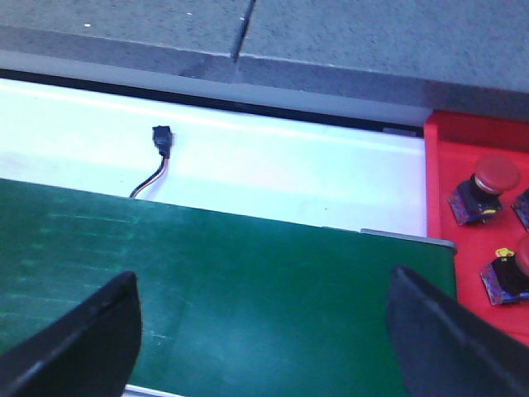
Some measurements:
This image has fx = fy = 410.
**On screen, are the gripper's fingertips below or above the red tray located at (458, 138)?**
below

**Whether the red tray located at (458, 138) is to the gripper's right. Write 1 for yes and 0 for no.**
1

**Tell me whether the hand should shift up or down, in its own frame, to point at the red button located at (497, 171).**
down

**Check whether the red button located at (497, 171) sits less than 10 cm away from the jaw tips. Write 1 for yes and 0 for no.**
0

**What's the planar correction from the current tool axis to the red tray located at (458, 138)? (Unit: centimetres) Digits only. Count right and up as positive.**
[21.8, -3.9]

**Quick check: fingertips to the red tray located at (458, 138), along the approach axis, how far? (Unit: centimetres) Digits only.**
36.2

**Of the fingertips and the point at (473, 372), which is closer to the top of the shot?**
the fingertips

